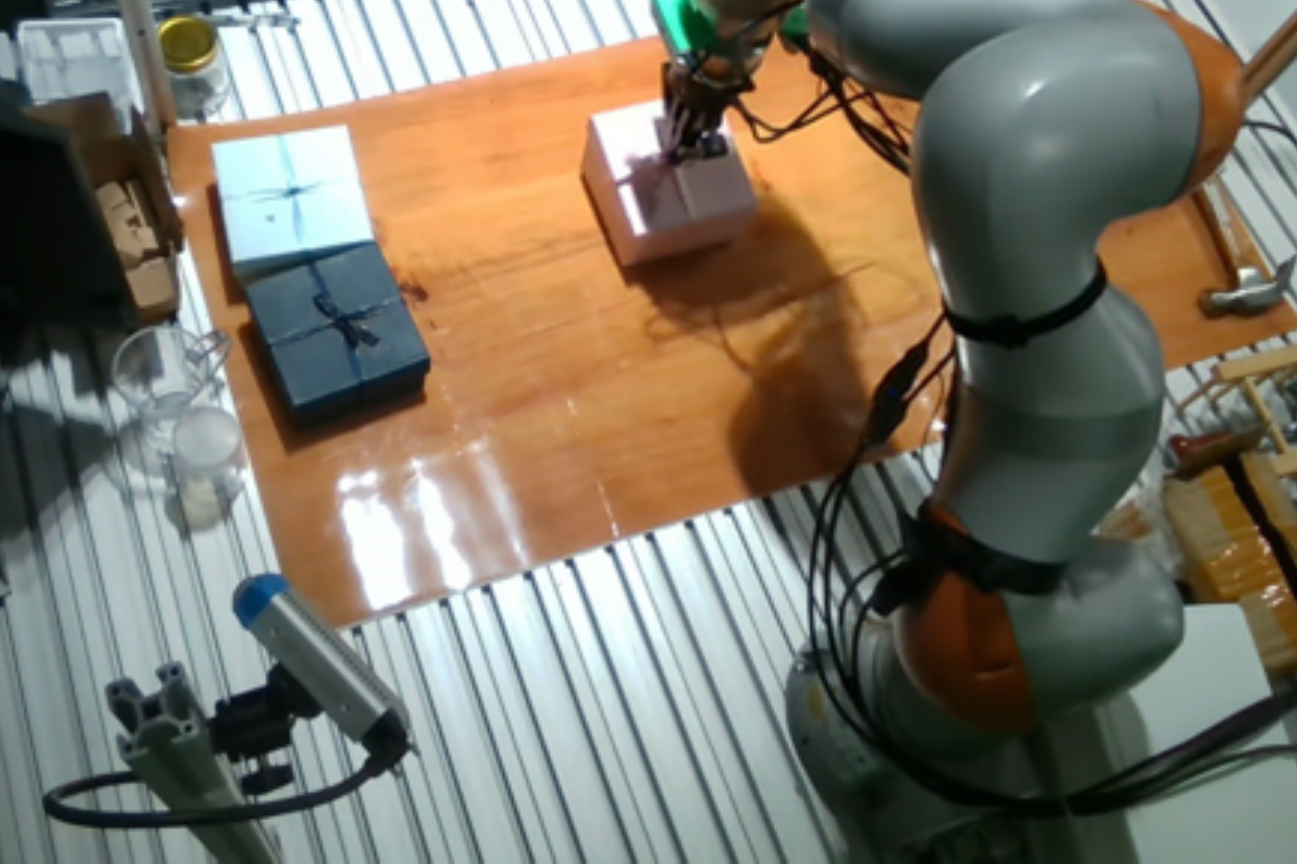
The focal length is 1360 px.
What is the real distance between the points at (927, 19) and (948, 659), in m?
0.452
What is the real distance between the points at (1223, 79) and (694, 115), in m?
0.616
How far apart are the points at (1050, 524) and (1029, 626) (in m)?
0.077
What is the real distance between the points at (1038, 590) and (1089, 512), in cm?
6.4
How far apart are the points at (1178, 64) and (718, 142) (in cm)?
59.2
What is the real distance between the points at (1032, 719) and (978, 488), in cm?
17.4
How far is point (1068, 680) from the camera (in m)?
0.955
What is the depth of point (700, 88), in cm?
134.0
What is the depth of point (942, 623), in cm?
96.2
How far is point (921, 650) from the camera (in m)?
0.975
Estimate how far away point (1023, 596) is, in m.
0.938
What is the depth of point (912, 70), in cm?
97.6
